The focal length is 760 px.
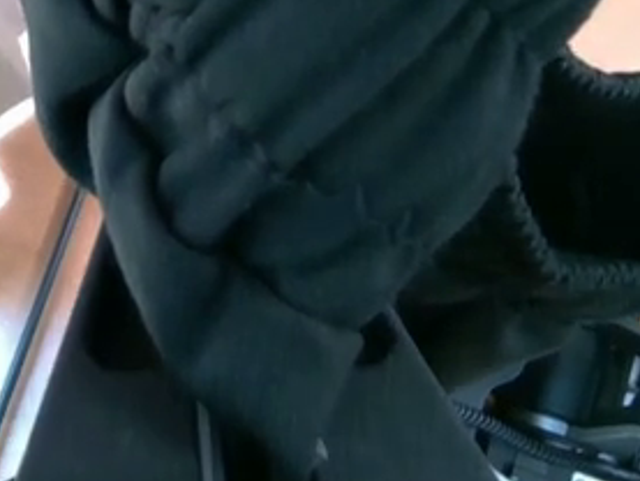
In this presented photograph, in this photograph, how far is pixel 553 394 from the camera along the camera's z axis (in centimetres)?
102.5

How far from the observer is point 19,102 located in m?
1.235

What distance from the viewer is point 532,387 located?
3.360ft

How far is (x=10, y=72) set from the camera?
3.739 ft

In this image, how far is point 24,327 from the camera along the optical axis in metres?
1.201
